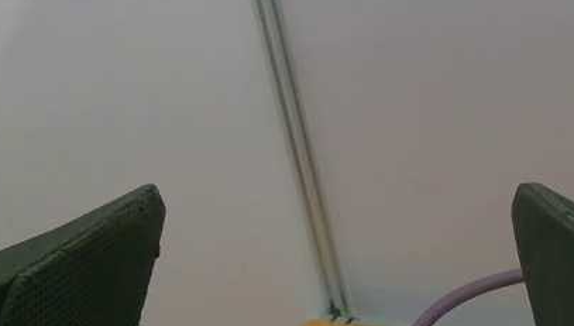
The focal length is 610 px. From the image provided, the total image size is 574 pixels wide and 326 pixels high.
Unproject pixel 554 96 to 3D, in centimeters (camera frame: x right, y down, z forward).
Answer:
(32.6, -8.0, 71.1)

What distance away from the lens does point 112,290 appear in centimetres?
12.2

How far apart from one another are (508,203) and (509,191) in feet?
0.061

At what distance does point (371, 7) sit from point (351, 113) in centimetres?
16.3

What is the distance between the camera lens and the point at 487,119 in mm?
773

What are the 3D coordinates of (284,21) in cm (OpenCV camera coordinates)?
(-0.3, -21.2, 90.4)

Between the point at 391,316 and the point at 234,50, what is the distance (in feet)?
1.618

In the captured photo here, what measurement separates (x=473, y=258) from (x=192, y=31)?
503 mm

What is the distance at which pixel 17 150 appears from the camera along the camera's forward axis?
0.634m

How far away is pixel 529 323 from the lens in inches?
33.48

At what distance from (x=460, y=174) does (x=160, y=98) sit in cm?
41.1

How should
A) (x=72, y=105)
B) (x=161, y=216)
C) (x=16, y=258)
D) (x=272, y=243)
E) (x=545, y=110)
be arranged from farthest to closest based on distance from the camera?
(x=272, y=243) > (x=545, y=110) > (x=72, y=105) > (x=161, y=216) > (x=16, y=258)

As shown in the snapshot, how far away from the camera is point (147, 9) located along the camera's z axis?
2.464 ft

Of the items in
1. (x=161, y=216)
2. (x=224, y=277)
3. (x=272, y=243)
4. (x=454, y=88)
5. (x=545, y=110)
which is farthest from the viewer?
(x=272, y=243)

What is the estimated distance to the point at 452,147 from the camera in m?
0.818

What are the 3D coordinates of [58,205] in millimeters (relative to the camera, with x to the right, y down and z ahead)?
(-239, 43, 669)

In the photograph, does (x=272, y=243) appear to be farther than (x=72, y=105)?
Yes

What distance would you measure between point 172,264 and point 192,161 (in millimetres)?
132

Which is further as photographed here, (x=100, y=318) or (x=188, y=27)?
(x=188, y=27)

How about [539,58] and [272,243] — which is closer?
[539,58]

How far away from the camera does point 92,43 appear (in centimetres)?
69.6

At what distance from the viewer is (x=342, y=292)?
103.7 centimetres

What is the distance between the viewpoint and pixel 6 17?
62.2cm
